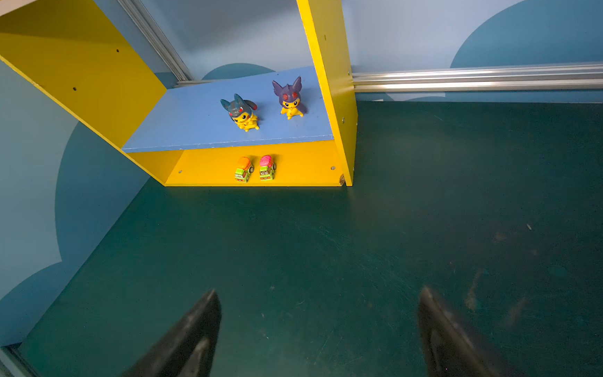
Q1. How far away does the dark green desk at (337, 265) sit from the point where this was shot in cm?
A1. ~40.9 cm

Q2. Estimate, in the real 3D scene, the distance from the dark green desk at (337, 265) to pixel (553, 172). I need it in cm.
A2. ~39.1 cm

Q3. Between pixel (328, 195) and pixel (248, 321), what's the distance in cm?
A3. ~25.3 cm

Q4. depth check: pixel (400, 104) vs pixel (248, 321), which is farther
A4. pixel (400, 104)

